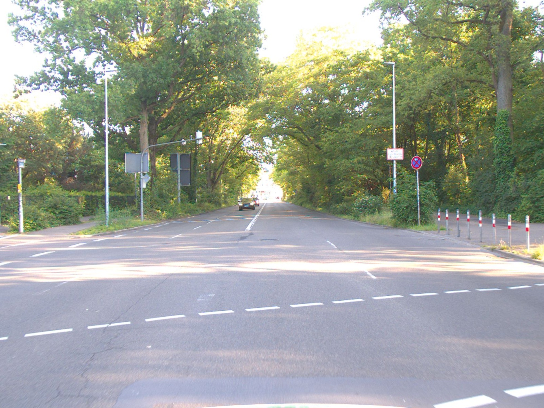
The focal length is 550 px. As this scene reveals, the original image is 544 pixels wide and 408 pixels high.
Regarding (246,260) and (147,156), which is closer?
(246,260)

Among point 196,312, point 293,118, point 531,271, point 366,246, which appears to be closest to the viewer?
point 196,312

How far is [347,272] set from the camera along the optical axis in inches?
452

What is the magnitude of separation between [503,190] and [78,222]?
25.5 meters

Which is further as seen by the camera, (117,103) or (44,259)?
(117,103)

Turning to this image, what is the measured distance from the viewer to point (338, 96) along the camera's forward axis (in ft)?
168

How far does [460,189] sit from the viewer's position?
41226mm

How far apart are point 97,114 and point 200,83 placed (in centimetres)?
1230

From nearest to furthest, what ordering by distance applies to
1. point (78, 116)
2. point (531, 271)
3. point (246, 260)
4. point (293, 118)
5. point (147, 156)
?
point (531, 271) < point (246, 260) < point (78, 116) < point (147, 156) < point (293, 118)

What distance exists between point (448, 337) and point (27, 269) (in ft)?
36.4

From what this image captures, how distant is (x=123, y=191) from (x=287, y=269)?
5757 centimetres

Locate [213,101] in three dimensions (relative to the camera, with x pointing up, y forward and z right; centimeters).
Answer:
(780, 4372, -468)

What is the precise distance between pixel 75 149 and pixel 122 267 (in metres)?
51.6

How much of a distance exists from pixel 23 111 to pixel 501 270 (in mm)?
52262

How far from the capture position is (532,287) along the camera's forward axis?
31.7ft

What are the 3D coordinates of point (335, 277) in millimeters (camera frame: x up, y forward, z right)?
(-1382, 10799, 1253)

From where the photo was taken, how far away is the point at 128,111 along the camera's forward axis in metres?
37.3

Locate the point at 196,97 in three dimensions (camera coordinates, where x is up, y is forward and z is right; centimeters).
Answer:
(971, 5233, -715)

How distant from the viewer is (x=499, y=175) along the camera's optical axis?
31.1 m

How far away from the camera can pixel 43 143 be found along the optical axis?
52917 millimetres

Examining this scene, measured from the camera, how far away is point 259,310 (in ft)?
25.4

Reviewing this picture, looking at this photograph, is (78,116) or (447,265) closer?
(447,265)

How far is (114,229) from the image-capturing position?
29920mm
